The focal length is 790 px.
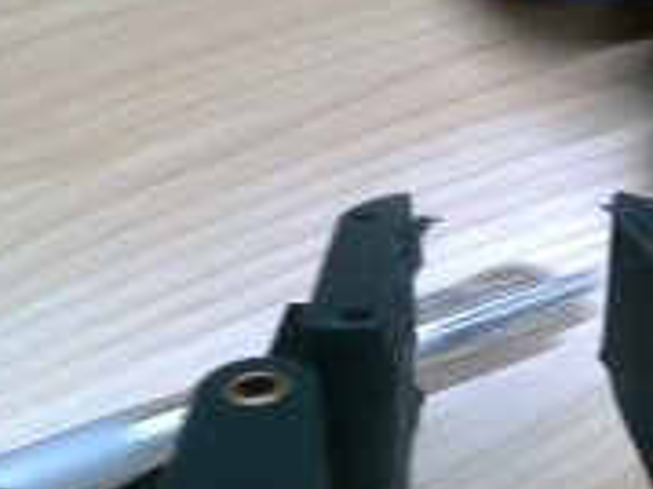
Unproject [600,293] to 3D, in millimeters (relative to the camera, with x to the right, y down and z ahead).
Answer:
(62, 11, 173)

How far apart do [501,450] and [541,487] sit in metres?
0.010

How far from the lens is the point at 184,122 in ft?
0.679

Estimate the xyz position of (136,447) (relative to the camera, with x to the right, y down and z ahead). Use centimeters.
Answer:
(-3.3, 3.6, 14.8)

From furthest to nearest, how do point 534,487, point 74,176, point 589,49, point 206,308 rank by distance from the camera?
point 589,49 → point 74,176 → point 206,308 → point 534,487

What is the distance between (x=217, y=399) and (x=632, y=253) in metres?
0.049

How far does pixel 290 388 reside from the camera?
7.1 centimetres

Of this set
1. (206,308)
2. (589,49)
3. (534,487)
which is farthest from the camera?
(589,49)

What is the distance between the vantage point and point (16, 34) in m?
0.228

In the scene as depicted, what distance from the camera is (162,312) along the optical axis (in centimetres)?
17.6

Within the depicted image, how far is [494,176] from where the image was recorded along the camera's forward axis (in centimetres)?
19.3

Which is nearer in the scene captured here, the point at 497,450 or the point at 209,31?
the point at 497,450

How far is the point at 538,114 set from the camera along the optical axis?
0.671 feet

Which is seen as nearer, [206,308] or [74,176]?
[206,308]

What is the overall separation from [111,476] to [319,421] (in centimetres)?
9.4

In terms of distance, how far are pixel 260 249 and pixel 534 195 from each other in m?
0.067

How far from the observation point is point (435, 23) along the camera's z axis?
226mm

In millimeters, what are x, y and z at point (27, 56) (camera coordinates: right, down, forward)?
(-79, -51, 223)

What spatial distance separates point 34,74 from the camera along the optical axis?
0.219 m

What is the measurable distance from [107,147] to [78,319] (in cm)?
4.8

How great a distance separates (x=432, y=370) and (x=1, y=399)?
3.36 inches

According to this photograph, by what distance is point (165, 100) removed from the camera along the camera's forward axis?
212 mm

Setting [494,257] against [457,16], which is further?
[457,16]
